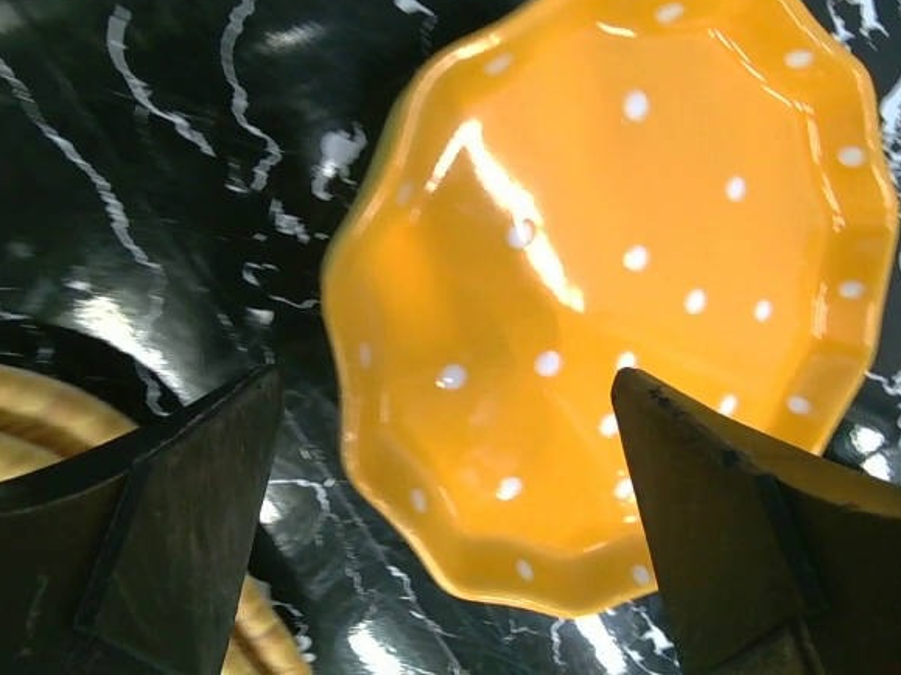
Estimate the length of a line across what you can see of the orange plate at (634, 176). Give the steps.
Physical span ≈ 18.9 cm
Edge pixels: (354, 481), (857, 62)
Span in pixels = sqrt((857 - 354)^2 + (481 - 62)^2) = 655 px
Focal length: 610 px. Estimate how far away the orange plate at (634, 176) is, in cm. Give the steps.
Distance = focal length * physical span / span in pixels = 610 * 18.9 / 655 = 17.6 cm
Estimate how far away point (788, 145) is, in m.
0.194
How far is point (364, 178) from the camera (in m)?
0.183
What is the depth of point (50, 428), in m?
0.149
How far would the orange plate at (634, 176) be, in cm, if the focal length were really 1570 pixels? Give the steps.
Distance = focal length * physical span / span in pixels = 1570 * 18.9 / 655 = 45.3 cm
